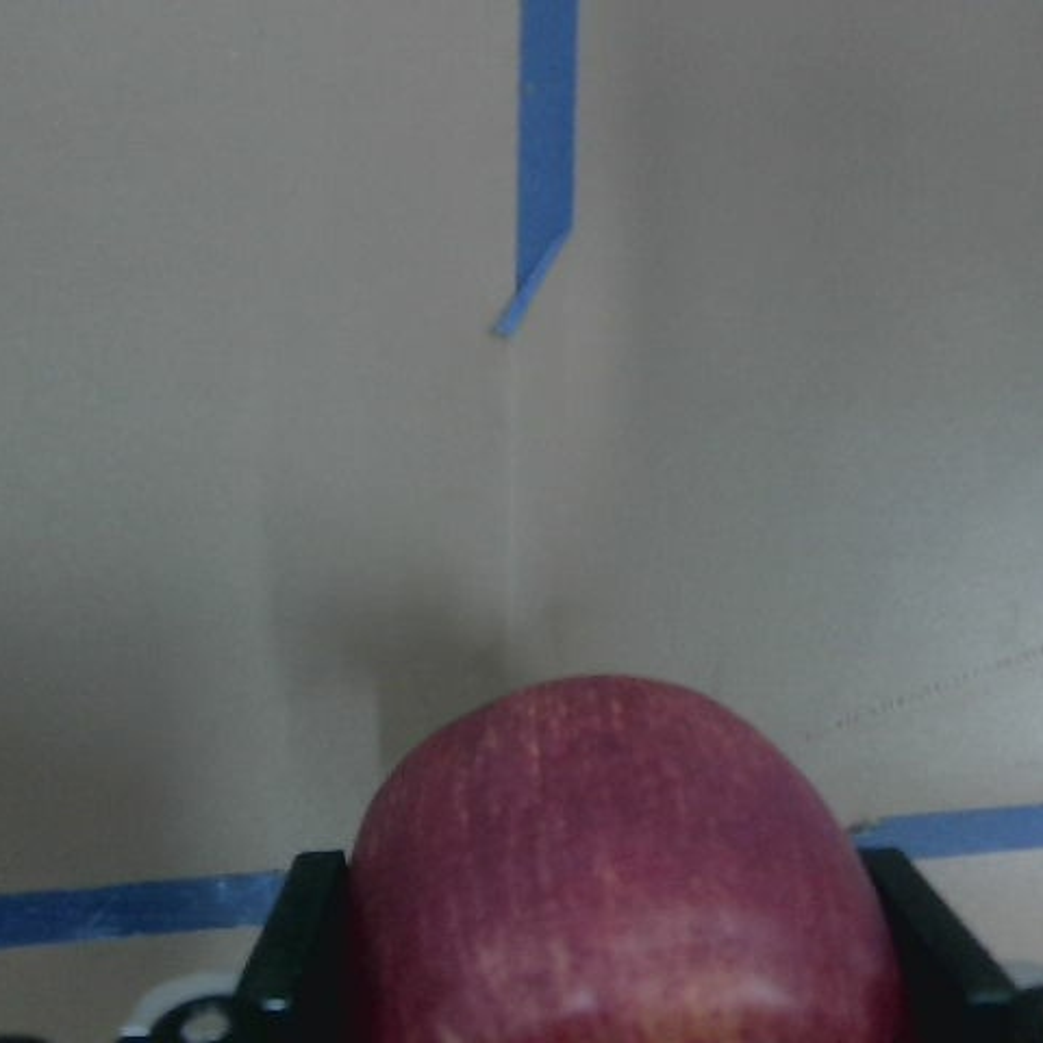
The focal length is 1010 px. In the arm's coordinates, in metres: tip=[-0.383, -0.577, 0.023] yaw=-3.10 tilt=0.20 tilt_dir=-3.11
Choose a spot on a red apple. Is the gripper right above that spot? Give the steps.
Red apple: at (594, 863)
Going straight down, the gripper lands at: (554, 817)
Offset right in the picture ≈ -0.010 m (measured in the arm's xy plane; from this camera angle, the point appears right of the landing spot)
Offset up in the picture ≈ 0.022 m (measured in the arm's xy plane; from this camera angle, the point appears below the landing spot)
Picture right, in the arm's axes = (cos(yaw), sin(yaw)) = (cos(-3.10), sin(-3.10)) = (-0.999, -0.042)
Picture up, in the arm's axes = (-sin(yaw), cos(yaw)) = (0.042, -0.999)
Move = offset right * picture right + offset up * picture up = -0.010 * (-0.999, -0.042) + 0.022 * (0.042, -0.999) = (0.011, -0.022) m
Target = tip + move = (-0.383, -0.577) + (0.011, -0.022) = (-0.372, -0.599) m
Length of the move = sqrt(0.011^2 + (-0.022)^2) = 0.025 m
Lined up (within 0.02 m)? 0.025 >= 0.02, so no
